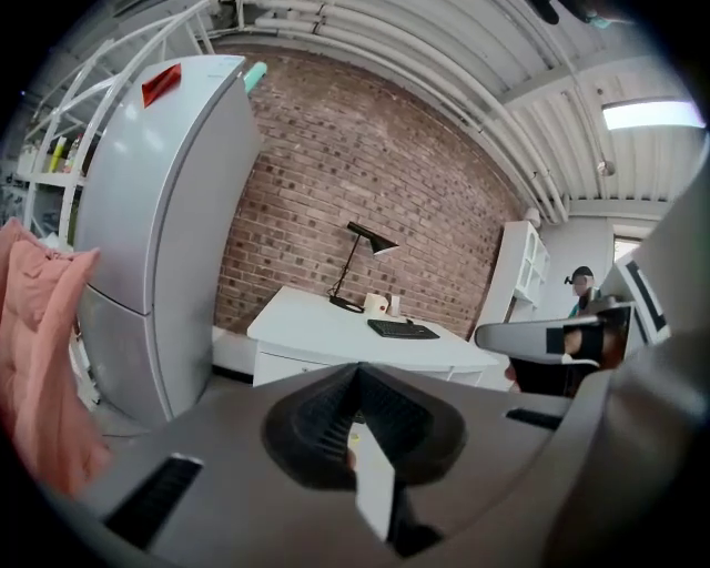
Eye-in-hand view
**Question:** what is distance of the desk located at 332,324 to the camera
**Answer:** About 613 millimeters

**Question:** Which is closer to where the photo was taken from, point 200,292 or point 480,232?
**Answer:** Point 200,292

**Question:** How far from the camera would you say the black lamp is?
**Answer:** About 849 millimeters

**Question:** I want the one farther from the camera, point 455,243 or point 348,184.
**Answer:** Point 455,243

